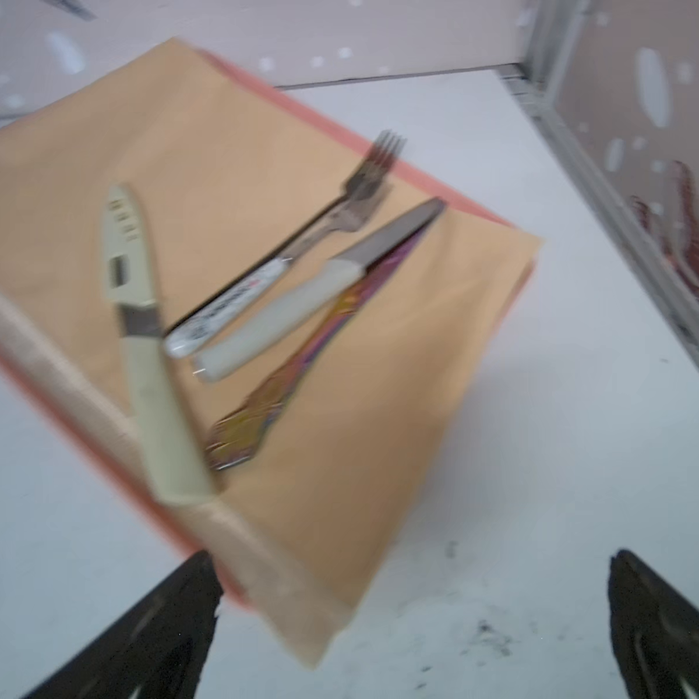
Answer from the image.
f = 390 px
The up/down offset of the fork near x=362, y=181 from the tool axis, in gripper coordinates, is 5.9 centimetres up.
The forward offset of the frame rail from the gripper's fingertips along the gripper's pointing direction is 22.7 centimetres.
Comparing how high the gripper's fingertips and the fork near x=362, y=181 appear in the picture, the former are lower.
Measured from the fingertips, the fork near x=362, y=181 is 27.5 centimetres away.
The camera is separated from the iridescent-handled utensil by 21.7 centimetres.
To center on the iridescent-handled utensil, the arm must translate left.
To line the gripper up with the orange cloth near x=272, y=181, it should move 10.4 centimetres left and 6.0 centimetres up.
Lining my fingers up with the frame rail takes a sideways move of 22.8 centimetres right.
